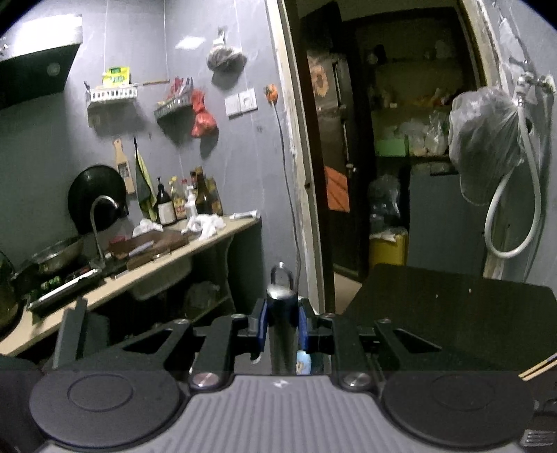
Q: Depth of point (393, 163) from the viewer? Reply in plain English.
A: Its depth is about 181.0cm.
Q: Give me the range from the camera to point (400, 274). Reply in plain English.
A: Somewhere near 55.1cm.
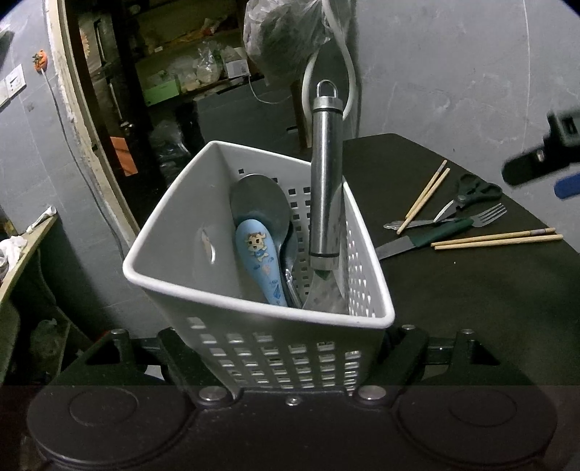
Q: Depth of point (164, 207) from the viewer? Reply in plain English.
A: Its depth is about 10.0cm.
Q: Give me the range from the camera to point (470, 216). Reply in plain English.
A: Somewhere near 33.2cm.
